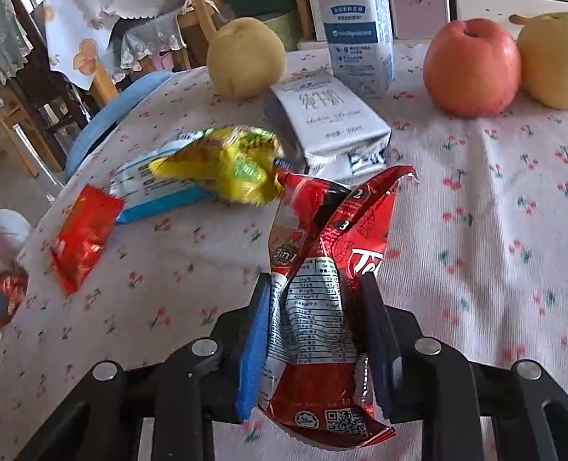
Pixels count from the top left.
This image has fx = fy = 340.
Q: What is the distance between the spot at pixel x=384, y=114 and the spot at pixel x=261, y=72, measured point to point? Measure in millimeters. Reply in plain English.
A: The Euclidean distance from the spot at pixel x=384, y=114 to the spot at pixel x=261, y=72 measures 122 millimeters.
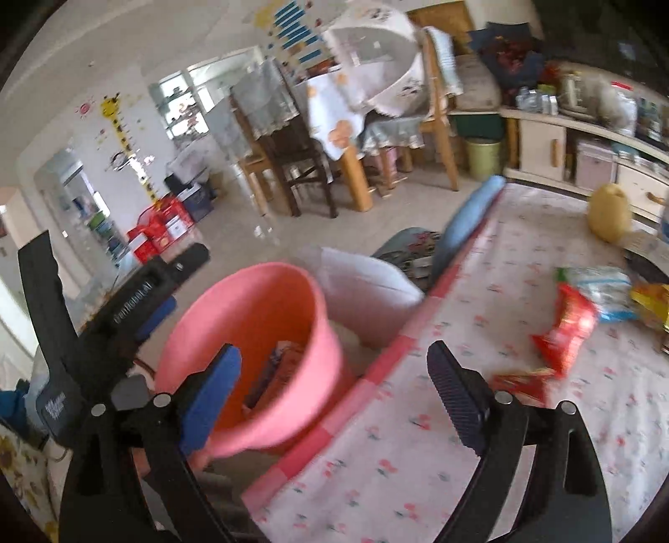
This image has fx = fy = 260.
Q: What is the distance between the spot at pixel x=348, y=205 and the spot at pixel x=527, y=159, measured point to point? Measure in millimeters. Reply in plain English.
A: The Euclidean distance from the spot at pixel x=348, y=205 to the spot at pixel x=527, y=159 measures 1058 millimeters.
